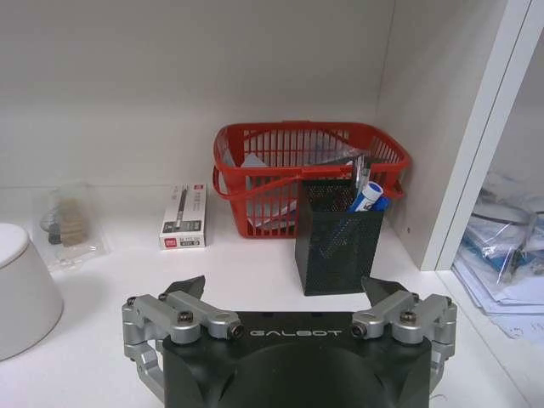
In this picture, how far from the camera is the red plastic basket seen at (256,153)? 55.0 cm
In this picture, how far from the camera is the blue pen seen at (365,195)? 31.1 cm
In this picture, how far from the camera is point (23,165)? 55.6 cm
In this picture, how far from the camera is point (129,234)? 46.3 cm
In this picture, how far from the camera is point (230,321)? 12.1 cm
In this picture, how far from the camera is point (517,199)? 52.4 cm
